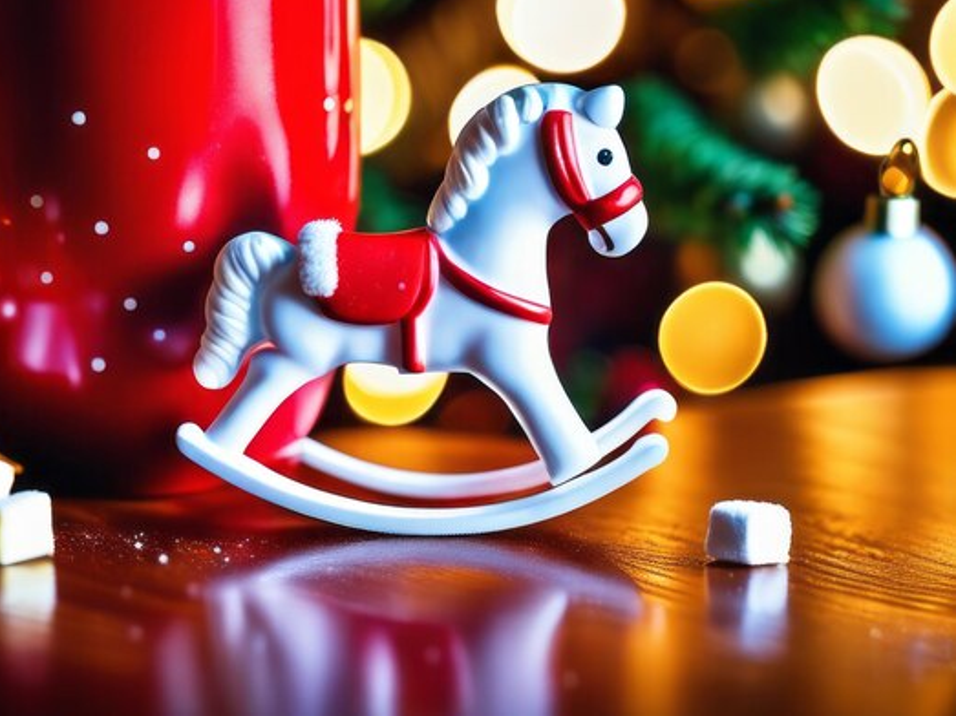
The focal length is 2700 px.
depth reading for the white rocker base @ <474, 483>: 0.52m
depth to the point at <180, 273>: 0.50m
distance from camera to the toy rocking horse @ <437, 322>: 0.49m
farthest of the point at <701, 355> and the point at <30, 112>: the point at <701, 355>
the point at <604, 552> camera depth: 0.49m
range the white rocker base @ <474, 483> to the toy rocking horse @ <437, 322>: 0.04m
